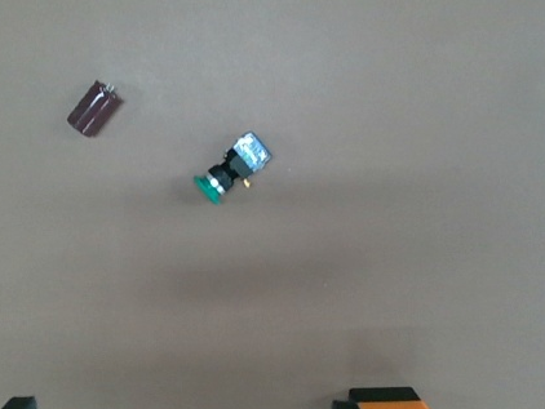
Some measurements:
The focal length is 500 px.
**Question:** Camera distance of point (x=44, y=47)? Use a full sentence.
**Answer:** In camera coordinates, point (x=44, y=47) has a depth of 19.4 in.

**Question:** Distance of point (x=395, y=88) relative to point (x=44, y=47)? Use a full sentence.
**Answer:** distance from point (x=44, y=47) to point (x=395, y=88) is roughly 14.2 in

**Question:** Work out how far point (x=322, y=372) is from the camera's viewpoint. Use a full sentence.
**Answer:** Point (x=322, y=372) appears at a camera distance of 22.9 in.

**Question:** Give the depth of point (x=403, y=52) relative to the camera. Use a full sentence.
**Answer:** Point (x=403, y=52) lies at roughly 20.9 in from the camera.

**Question:** Find the depth of point (x=337, y=354). Use a full sentence.
**Answer:** The scene depth at point (x=337, y=354) is 22.9 in.

**Question:** Estimate the real-world distance between point (x=87, y=382) and point (x=173, y=179). Use a full sentence.
**Answer:** Measured in 3D, the distance from point (x=87, y=382) to point (x=173, y=179) is 10.3 in.

**Question:** How far is point (x=403, y=52) away from point (x=322, y=372)? Use a full sentence.
**Answer:** Taking depth into account, point (x=403, y=52) and point (x=322, y=372) are 14.3 in apart.

**Question:** Quick one: depth of point (x=395, y=88)? Use a full sentence.
**Answer:** Relative to the camera, point (x=395, y=88) sits at a depth of 21.1 in.

